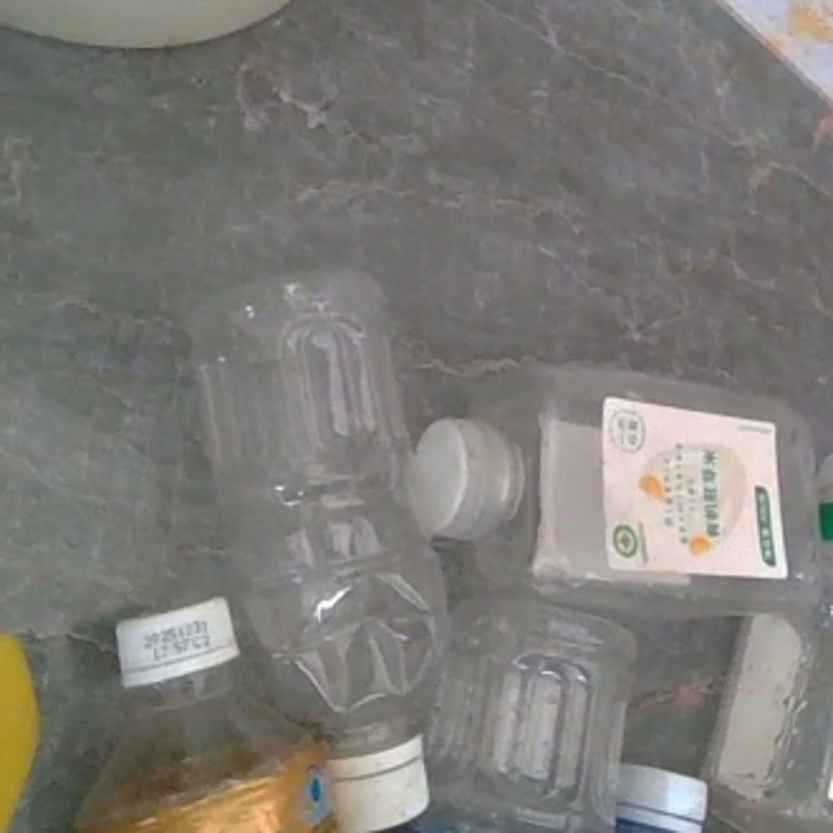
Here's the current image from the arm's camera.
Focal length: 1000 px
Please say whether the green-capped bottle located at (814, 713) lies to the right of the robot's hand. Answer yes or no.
yes

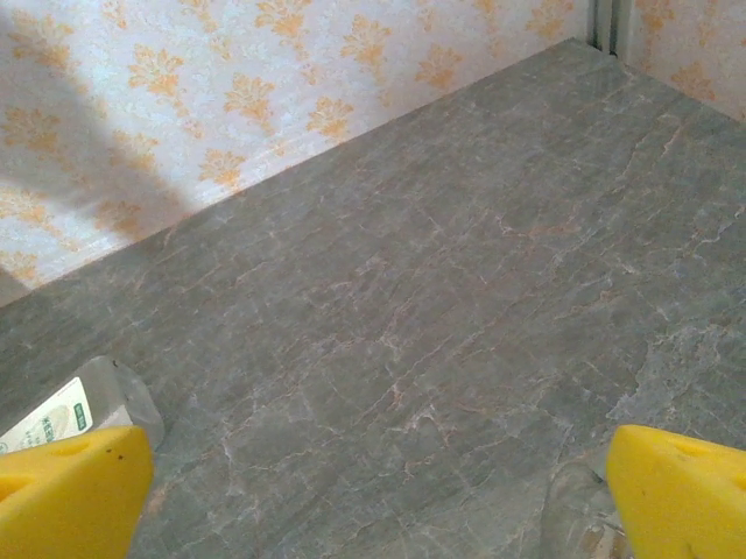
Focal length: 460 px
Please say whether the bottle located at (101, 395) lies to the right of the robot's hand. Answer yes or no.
no

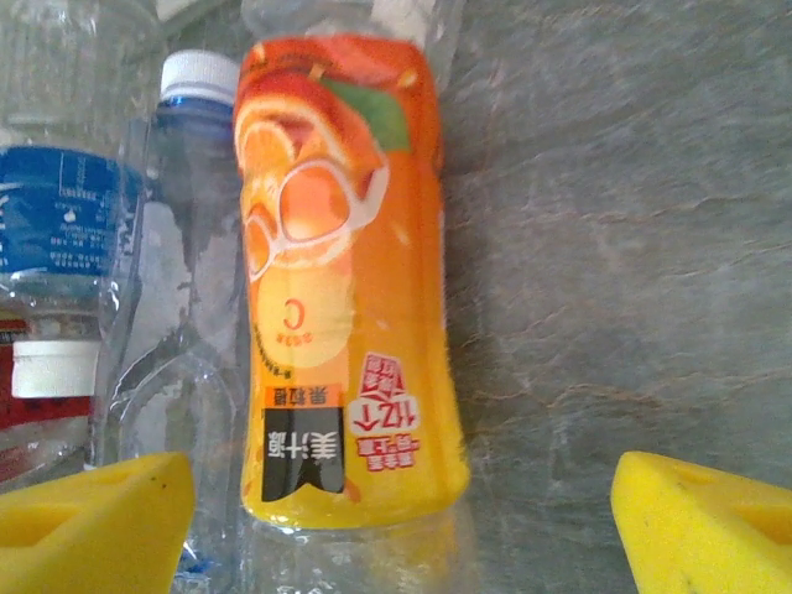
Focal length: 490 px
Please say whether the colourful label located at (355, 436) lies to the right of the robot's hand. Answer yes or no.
no

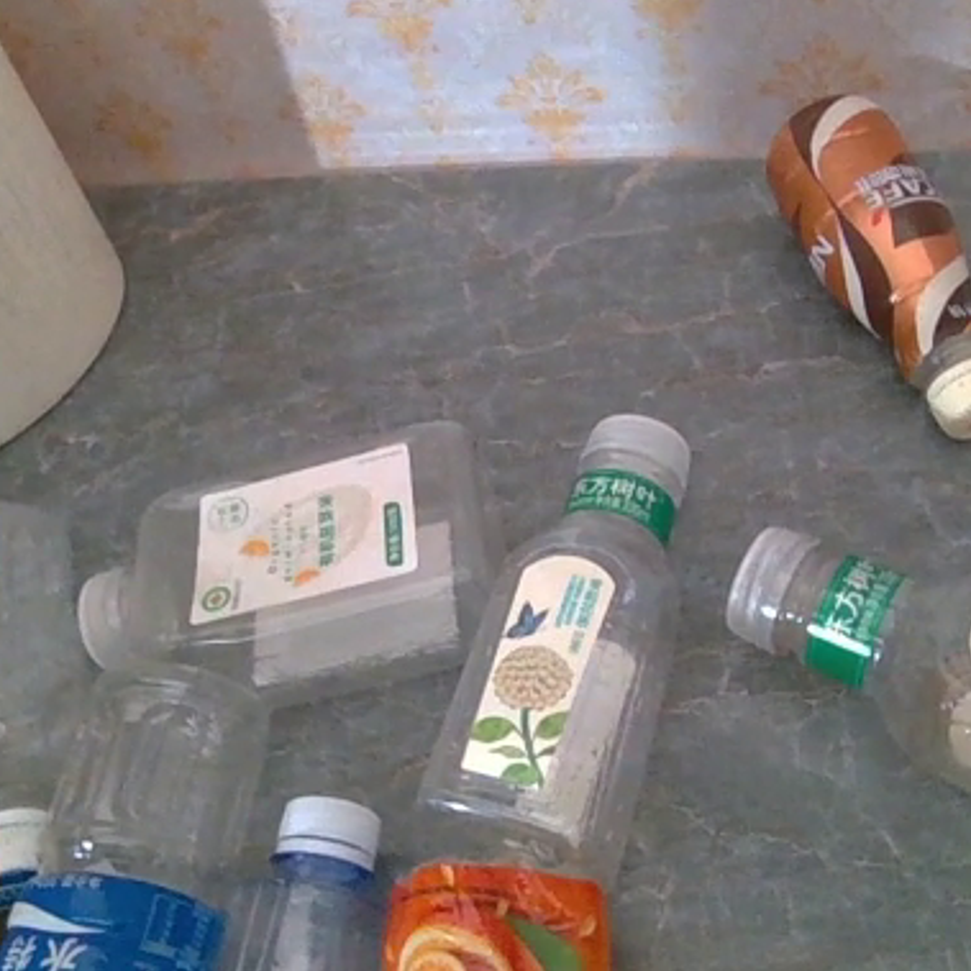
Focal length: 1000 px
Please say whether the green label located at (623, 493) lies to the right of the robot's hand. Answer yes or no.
yes

